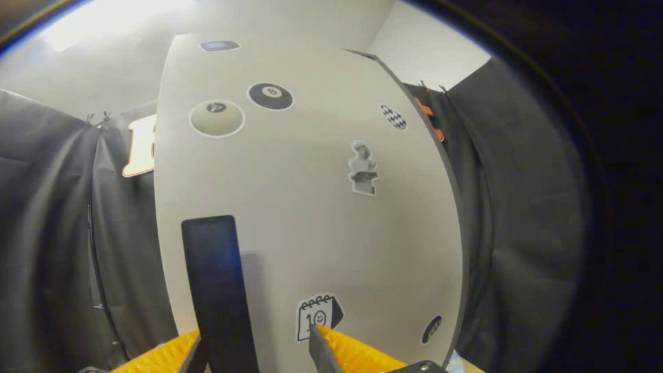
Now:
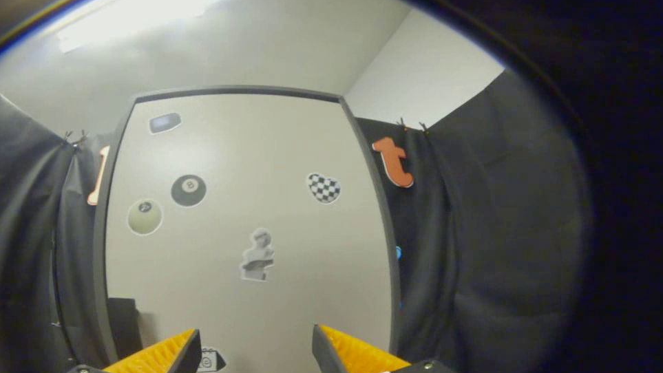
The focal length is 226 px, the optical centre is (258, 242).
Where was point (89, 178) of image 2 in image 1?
[121, 153]
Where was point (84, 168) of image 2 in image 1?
[113, 146]
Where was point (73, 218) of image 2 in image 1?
[108, 194]
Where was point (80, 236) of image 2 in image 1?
[120, 211]
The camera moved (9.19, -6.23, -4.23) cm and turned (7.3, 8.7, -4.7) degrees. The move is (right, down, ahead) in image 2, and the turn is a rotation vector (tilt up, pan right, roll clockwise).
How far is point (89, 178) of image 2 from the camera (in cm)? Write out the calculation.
In image 1: (121, 153)
Lens distortion: too large to triangulate
Depth by eye ≈ 75.7 cm
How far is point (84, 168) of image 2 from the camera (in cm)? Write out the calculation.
In image 1: (113, 146)
Lens distortion: too large to triangulate
Depth by eye ≈ 76.4 cm
